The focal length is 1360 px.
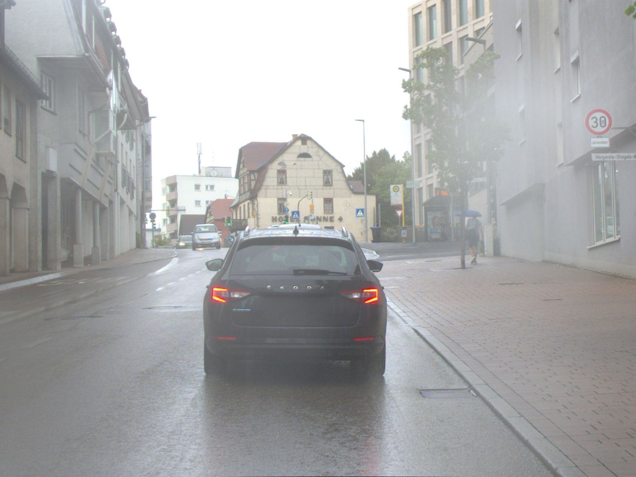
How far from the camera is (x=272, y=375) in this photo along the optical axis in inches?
474

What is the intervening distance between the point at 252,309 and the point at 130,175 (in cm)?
5361

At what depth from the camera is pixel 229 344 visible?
40.1ft

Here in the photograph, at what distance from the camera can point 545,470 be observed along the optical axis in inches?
337

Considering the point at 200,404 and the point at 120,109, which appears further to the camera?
the point at 120,109

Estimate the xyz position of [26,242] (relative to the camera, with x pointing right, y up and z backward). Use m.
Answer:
(-9.94, -0.12, -46.49)

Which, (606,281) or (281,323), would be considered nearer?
(281,323)

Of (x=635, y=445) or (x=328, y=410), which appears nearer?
(x=635, y=445)

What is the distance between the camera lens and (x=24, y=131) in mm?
43961

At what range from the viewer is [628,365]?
44.6ft

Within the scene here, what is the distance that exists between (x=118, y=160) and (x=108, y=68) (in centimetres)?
920

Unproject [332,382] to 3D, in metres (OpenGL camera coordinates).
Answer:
(0.13, -1.28, -12.24)

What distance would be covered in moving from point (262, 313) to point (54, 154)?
36746 mm

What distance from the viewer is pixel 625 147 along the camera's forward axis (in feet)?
93.9

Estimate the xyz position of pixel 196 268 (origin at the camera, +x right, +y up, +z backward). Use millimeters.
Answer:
(-1074, -260, -12097)

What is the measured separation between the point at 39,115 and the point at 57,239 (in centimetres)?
1132

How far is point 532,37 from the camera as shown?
4437cm

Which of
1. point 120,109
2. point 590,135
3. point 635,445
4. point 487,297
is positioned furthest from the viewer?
point 120,109

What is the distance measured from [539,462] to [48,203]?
131ft

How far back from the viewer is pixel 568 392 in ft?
38.6

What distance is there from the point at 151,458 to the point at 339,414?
3.43 meters

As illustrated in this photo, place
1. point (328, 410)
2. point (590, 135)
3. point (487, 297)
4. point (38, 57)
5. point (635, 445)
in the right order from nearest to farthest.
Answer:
point (635, 445), point (328, 410), point (487, 297), point (590, 135), point (38, 57)

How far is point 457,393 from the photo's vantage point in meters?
12.7
